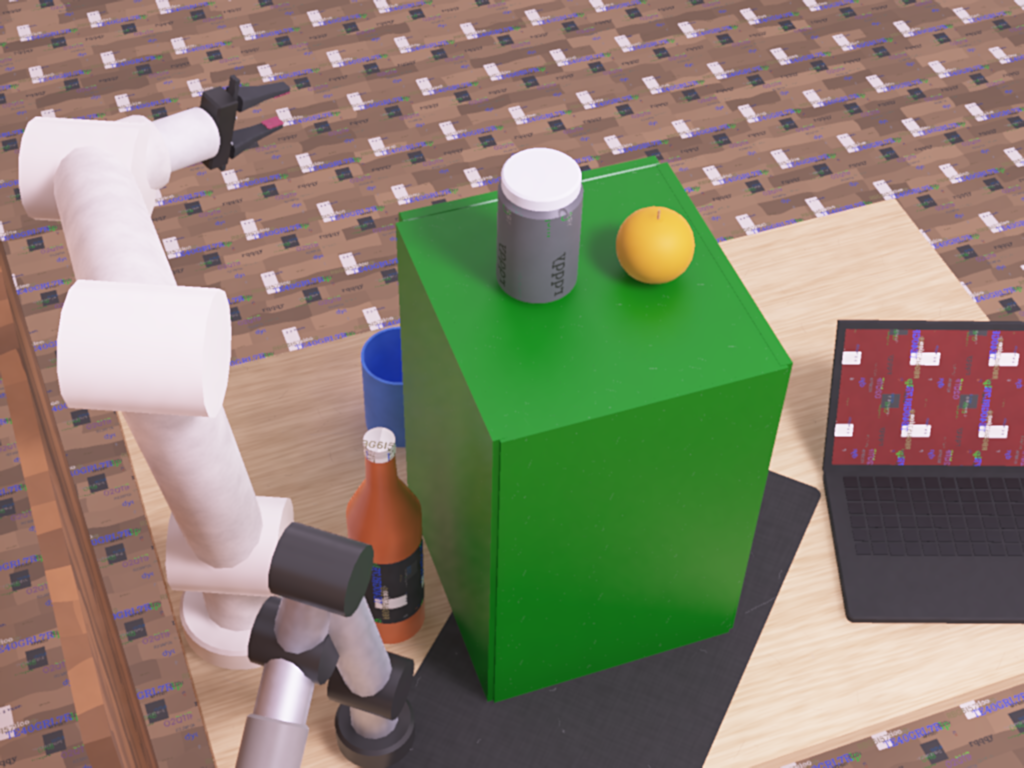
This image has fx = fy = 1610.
[request] At what distance from the camera does point 205,350 appear in m?
[reply] Roughly 1.22m from the viewpoint.
[request] does the bottle @ 392,540 sit closer to the lens than the laptop @ 927,470 does
True or false?
[reply] True.
[request] Report the depth value at the jar @ 538,225. (Unit: m)
[reply] Looks like 1.39m.
[request] What's the distance to point 333,291 from the camera position in m?
[reply] Its depth is about 3.40m.
[request] Please give distance of the laptop @ 927,470 from point 229,91. (Unit: m)
[reply] It comes to 0.91m.
[request] Point 410,461 is how far from the camera in m?
[reply] 1.79m from the camera.
[request] is point 370,375 further away than 1.3m from cam
True or false?
[reply] True.
